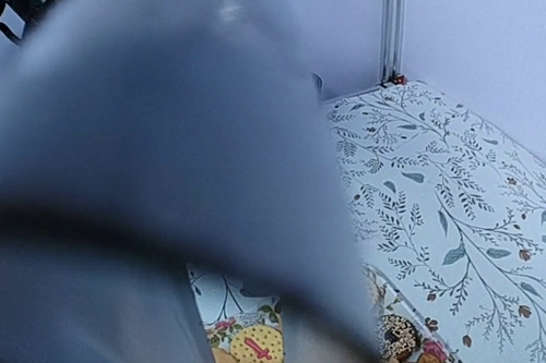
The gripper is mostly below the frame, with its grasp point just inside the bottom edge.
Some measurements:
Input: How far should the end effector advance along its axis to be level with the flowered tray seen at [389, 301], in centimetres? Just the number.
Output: 16.0
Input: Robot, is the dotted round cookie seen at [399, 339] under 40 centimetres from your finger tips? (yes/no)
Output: yes
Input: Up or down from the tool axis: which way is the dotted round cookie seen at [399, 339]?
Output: down
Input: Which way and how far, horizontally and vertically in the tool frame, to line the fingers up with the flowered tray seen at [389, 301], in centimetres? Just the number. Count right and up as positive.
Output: [+12.9, -15.7]
